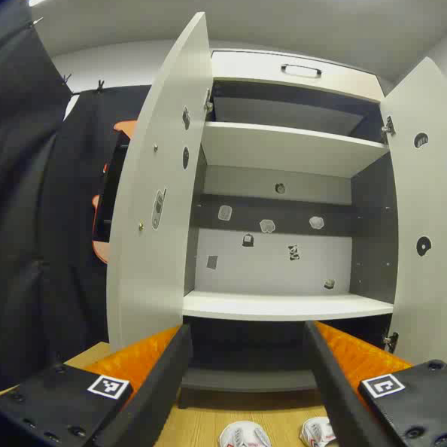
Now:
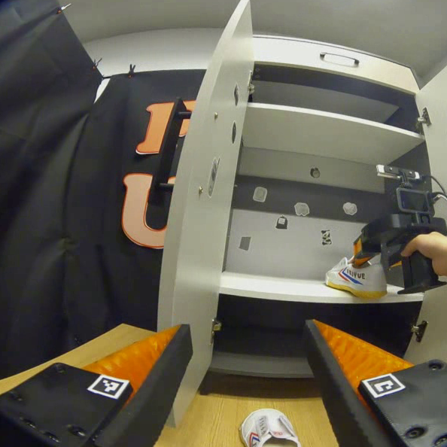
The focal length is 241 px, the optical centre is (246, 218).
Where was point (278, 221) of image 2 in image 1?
[244, 239]
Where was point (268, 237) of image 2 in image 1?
[234, 255]
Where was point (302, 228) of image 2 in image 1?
[268, 245]
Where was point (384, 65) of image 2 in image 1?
[348, 74]
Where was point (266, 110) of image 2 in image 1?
[225, 129]
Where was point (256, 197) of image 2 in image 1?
[222, 216]
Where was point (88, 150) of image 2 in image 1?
[57, 171]
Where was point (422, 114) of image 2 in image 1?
[386, 123]
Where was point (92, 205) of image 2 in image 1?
[63, 226]
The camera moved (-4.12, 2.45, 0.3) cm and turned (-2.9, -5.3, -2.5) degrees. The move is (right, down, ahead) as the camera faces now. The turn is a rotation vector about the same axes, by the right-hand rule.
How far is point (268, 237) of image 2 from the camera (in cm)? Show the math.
Match in image 1: (234, 255)
Lens distortion: too large to triangulate
Depth by eye ≈ 78.4 cm
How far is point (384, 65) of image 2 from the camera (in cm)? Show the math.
Match in image 1: (348, 74)
Lens distortion: too large to triangulate
Depth by eye ≈ 51.6 cm
